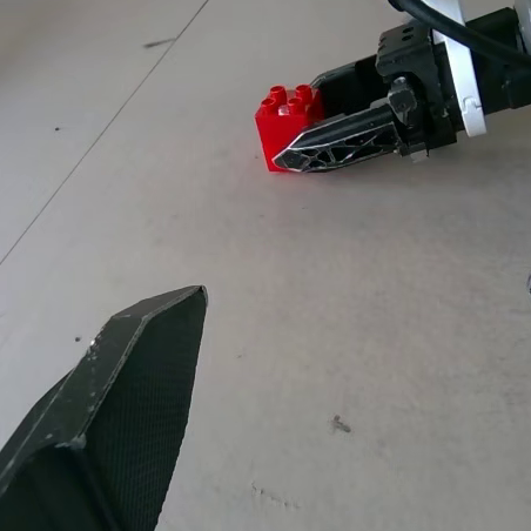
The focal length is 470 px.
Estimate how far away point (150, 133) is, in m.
0.323
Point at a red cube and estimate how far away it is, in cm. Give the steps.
Pixel: (286, 120)
Opposite edges: (263, 155), (309, 84)
Apparent size = sqrt((309 - 263)**2 + (155 - 84)**2) = 85 px
True size ~ 4.7 cm
Depth = focal length * true size / apparent size = 470 * 4.7 / 85 = 26.0 cm
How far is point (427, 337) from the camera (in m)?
0.202
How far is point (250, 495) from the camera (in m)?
0.171
